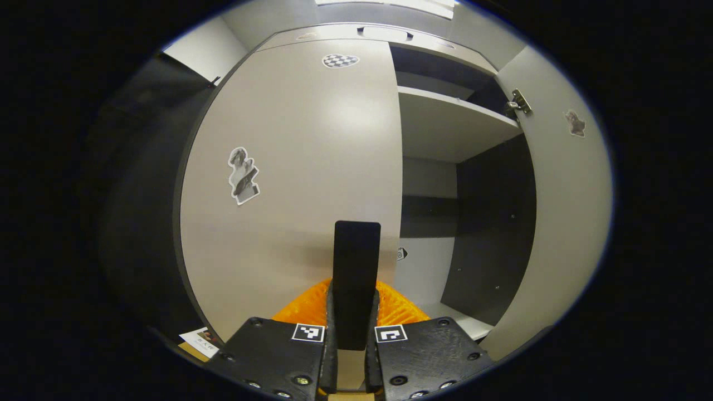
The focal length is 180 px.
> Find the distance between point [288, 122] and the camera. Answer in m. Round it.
0.15m
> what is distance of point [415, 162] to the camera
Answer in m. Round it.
0.44m
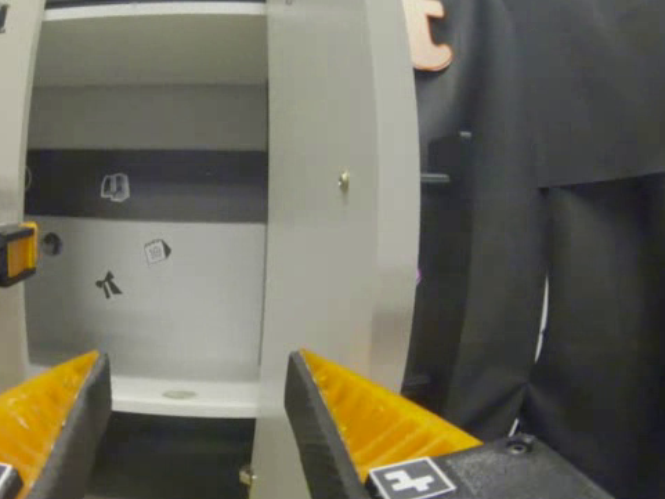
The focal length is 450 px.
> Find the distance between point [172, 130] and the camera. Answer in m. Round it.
0.63m
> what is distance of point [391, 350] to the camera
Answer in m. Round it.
0.15m
